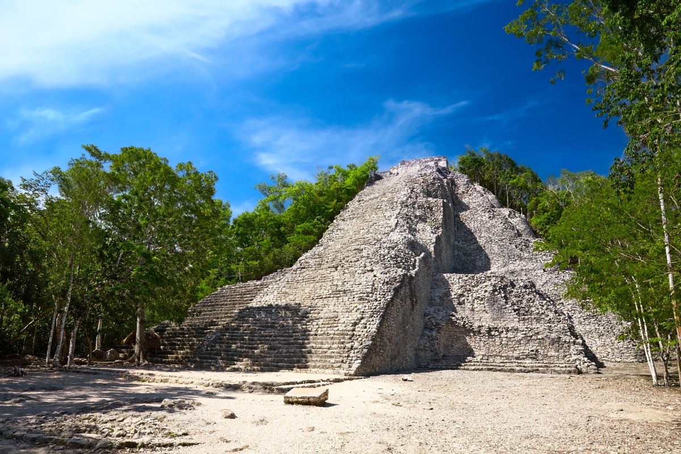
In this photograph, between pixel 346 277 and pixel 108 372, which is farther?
pixel 346 277

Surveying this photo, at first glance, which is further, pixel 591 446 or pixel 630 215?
pixel 630 215

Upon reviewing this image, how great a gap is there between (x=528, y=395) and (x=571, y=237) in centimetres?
455

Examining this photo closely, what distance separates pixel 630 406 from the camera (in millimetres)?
7000

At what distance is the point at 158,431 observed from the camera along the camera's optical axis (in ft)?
15.7

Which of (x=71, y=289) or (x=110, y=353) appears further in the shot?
(x=110, y=353)

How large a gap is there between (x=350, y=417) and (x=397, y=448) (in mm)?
1564

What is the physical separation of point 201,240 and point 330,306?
5928 millimetres

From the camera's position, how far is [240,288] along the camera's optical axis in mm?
18297

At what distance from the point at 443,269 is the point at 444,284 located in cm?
385

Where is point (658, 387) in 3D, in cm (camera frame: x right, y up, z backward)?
(733, -371, -929)

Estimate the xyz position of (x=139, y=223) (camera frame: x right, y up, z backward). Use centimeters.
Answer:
(-740, 14, -1483)

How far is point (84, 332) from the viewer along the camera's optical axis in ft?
51.8

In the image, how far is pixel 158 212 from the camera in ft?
48.8

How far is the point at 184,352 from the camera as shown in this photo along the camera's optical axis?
14.3m

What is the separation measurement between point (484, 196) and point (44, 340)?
27.1 meters

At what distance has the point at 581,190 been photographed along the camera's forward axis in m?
27.6

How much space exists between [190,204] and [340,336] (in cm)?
808

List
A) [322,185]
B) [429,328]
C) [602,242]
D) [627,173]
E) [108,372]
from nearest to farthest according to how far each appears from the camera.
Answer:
[627,173] → [602,242] → [108,372] → [429,328] → [322,185]

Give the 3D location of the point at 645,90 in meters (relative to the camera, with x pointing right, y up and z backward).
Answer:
(4.69, 2.10, -6.20)

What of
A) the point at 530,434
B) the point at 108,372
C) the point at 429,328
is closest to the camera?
the point at 530,434

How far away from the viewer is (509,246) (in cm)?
2364

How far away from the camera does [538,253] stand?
22031 millimetres
